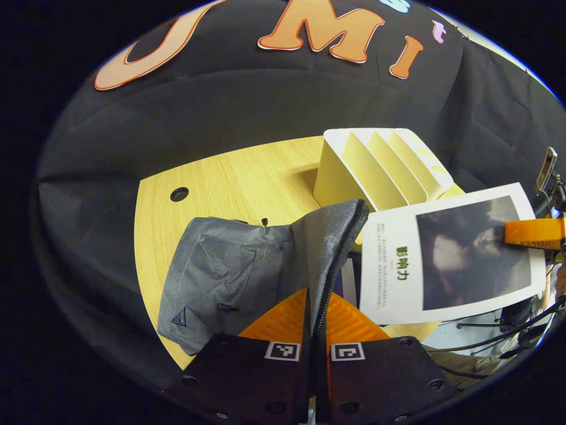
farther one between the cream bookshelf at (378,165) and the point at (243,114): the point at (243,114)
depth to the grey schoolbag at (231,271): 12.2 in
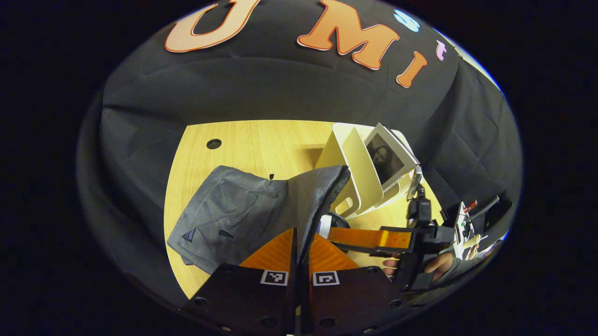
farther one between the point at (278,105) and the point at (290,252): the point at (278,105)
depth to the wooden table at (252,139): 20.7 in
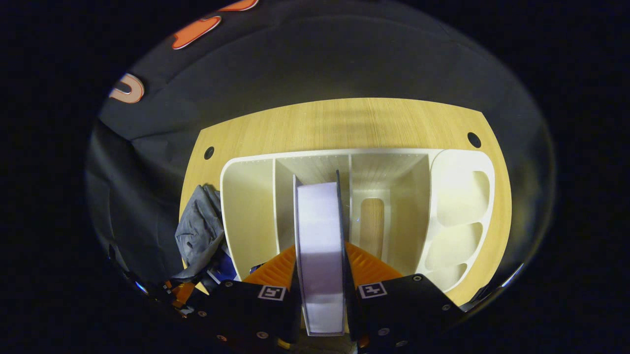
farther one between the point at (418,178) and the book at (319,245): the point at (418,178)
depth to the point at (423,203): 5.7 in
